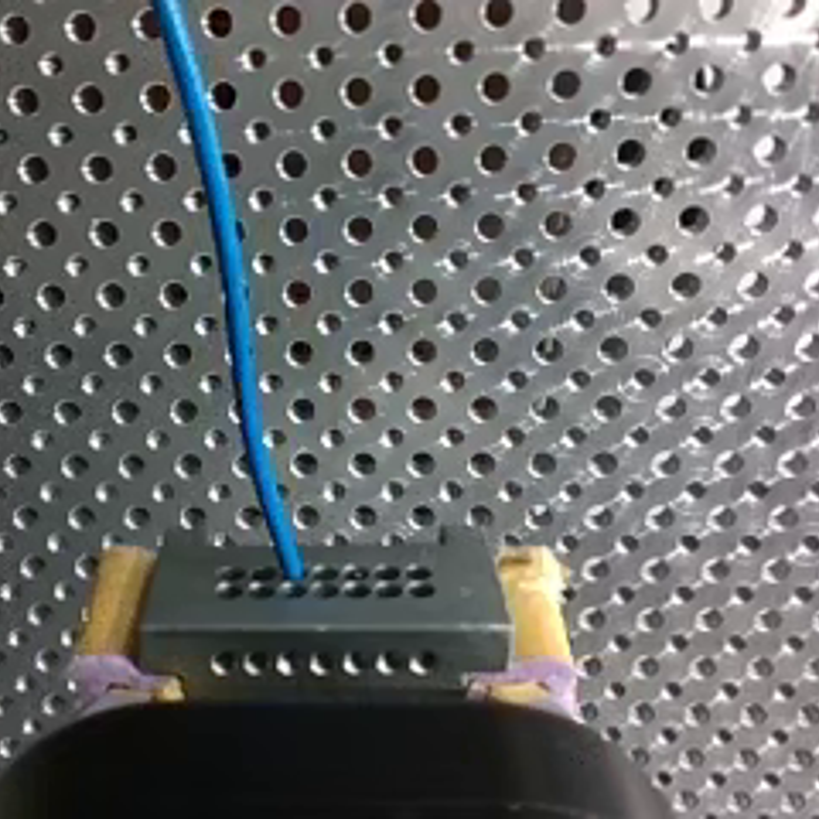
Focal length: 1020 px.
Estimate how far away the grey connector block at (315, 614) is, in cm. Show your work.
Real size ~ 3.8 cm
Edge pixels: (144, 617), (506, 612)
Apparent size = sqrt((506 - 144)**2 + (617 - 612)**2) = 362 px
Distance from the camera = focal length * real size / apparent size = 1020 * 3.8 / 362 = 10.7 cm
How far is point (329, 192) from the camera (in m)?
0.316
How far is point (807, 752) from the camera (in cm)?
38.1
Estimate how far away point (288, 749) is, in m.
0.077
